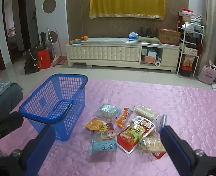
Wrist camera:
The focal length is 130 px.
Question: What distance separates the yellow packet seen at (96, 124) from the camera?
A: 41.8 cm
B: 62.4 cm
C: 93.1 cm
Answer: A

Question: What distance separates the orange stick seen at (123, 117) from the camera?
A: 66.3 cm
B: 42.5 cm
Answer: B

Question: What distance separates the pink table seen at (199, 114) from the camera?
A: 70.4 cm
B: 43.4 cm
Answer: B

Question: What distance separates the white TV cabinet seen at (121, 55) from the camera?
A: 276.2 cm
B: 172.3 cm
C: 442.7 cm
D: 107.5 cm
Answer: B

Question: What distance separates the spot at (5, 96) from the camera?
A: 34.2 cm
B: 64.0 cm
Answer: B

